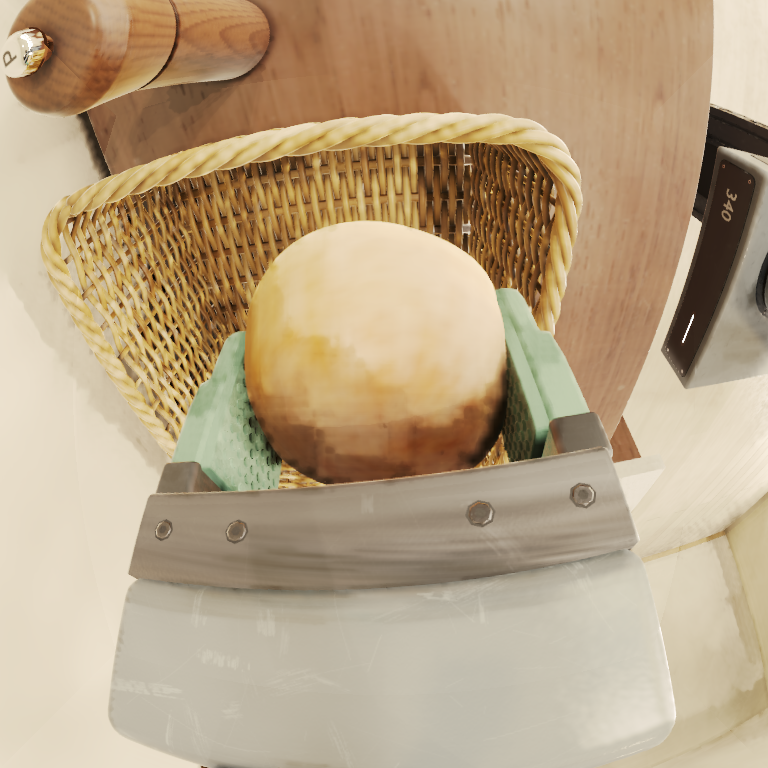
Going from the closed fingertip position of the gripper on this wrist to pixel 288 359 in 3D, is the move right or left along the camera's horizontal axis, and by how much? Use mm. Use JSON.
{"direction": "left", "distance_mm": 19}

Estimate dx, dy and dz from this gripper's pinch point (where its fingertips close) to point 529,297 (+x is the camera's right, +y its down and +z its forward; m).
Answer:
(0.075, -0.033, 0.055)

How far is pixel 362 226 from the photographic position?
9.0cm

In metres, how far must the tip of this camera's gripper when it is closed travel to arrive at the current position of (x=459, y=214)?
0.174

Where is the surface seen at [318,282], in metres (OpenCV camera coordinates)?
(-0.014, -0.022, 0.084)

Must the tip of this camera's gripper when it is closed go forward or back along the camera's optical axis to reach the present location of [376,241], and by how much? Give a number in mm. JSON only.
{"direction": "back", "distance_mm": 44}

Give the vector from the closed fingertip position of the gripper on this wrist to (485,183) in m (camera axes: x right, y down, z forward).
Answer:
(0.064, -0.111, 0.083)

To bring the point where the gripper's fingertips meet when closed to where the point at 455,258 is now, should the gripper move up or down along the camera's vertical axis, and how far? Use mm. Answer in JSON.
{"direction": "up", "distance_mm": 20}

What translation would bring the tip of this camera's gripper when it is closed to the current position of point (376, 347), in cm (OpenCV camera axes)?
(0.1, 0.3, -5.1)

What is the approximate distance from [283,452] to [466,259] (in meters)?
0.070

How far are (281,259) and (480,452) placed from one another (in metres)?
0.073

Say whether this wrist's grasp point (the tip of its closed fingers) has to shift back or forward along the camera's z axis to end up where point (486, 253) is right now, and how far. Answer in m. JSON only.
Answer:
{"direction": "forward", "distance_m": 0.109}

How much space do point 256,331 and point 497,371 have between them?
0.060 metres

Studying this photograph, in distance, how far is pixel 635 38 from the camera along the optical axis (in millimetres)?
152

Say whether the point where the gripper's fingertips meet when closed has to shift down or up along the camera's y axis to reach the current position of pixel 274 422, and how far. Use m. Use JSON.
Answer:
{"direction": "down", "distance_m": 0.020}

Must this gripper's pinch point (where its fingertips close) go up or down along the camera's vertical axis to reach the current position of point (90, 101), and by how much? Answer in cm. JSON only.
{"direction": "up", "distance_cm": 7.1}

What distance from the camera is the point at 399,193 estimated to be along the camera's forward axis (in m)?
0.246

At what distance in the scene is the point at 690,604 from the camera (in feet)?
12.297

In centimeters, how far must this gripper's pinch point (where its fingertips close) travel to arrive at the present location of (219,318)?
23.4

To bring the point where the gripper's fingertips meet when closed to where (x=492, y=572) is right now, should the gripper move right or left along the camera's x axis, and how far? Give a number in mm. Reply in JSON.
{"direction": "right", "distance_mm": 19}
